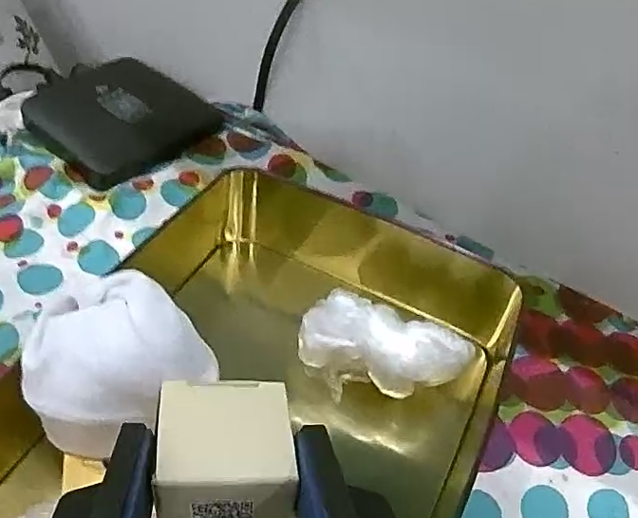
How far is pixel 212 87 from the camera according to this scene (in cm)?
40.9

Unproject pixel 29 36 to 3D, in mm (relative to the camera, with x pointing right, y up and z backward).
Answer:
(-226, 185, -407)

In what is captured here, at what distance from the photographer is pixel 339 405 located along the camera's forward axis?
0.835 ft

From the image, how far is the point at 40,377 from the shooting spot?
0.17 metres

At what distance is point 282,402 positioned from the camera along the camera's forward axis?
12.7 cm

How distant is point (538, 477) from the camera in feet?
0.80

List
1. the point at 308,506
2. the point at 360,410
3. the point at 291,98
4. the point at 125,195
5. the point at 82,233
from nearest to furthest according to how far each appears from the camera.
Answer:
the point at 308,506 → the point at 360,410 → the point at 82,233 → the point at 125,195 → the point at 291,98

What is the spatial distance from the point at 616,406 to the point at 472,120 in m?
0.18

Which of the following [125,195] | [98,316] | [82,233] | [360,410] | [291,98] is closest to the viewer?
[98,316]

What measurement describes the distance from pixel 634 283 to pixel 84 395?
12.07 inches

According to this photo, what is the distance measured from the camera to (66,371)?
0.17 m

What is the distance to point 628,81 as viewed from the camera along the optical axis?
262 mm

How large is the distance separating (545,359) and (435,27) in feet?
0.62

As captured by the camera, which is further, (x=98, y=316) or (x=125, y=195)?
(x=125, y=195)

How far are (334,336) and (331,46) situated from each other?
19.3 centimetres

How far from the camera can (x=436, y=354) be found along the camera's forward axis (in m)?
0.23

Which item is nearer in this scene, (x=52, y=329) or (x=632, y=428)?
(x=52, y=329)

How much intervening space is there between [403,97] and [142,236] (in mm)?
174

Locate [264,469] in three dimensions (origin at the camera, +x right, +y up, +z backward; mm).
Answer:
(-10, -41, -110)

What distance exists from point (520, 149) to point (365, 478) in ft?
0.66

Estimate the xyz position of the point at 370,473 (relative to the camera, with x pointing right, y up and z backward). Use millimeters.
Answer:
(24, -89, -232)

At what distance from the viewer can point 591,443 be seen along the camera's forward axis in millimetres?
259

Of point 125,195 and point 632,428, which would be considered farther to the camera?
point 125,195
